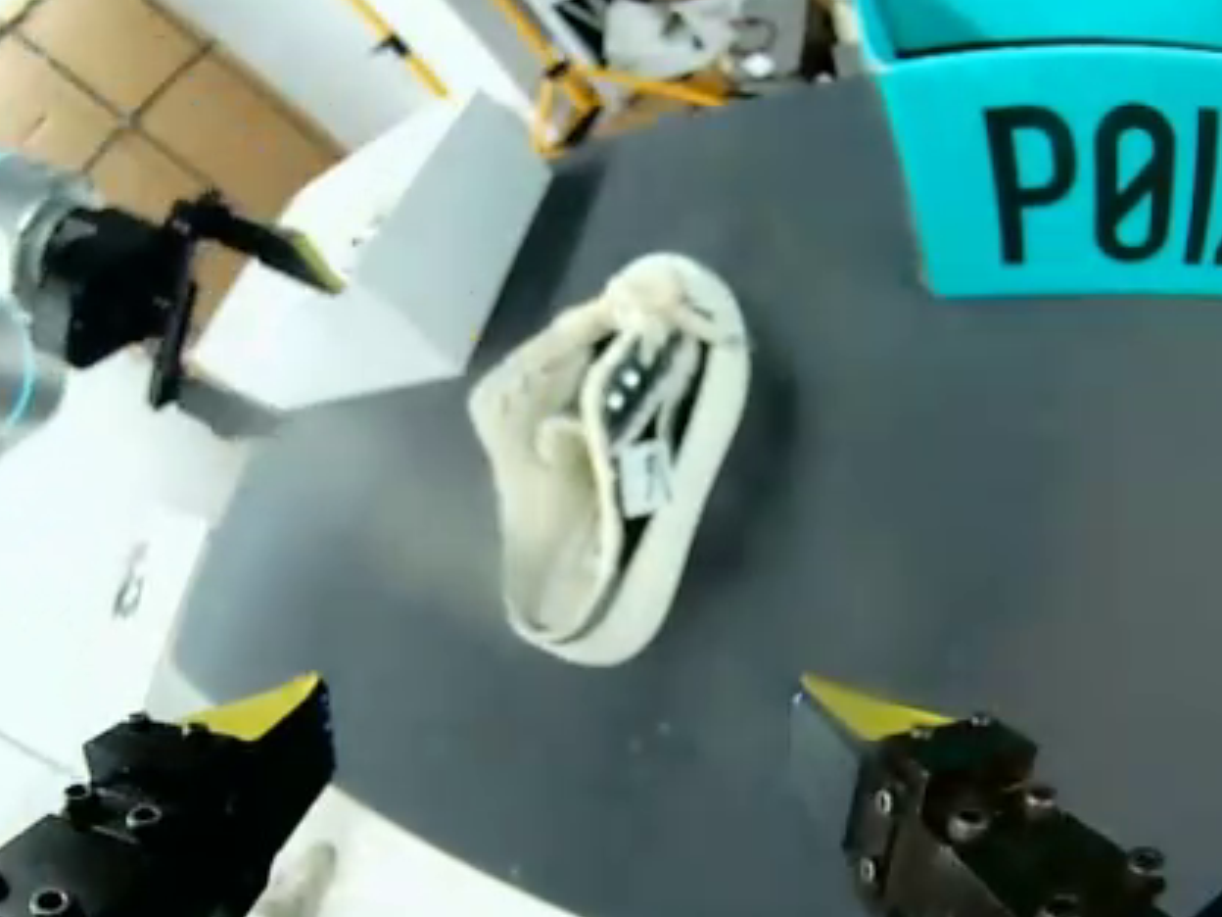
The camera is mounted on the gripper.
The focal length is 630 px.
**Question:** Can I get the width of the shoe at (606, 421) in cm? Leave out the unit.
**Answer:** 13

